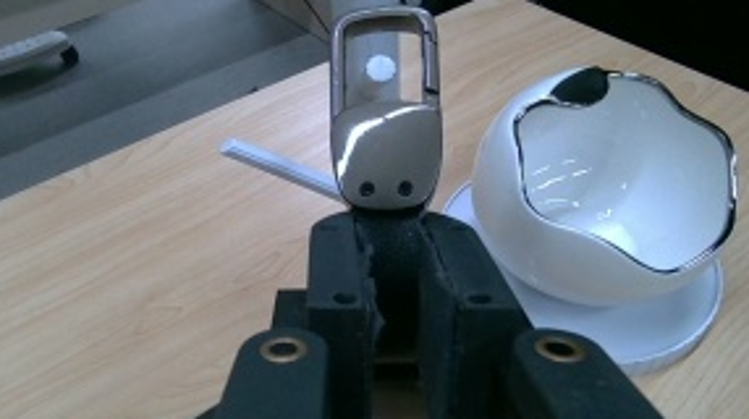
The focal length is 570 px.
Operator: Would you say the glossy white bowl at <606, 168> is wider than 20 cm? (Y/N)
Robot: N.
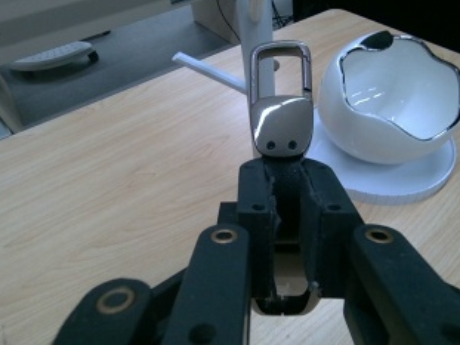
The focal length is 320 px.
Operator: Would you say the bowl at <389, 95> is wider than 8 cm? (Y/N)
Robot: Y.
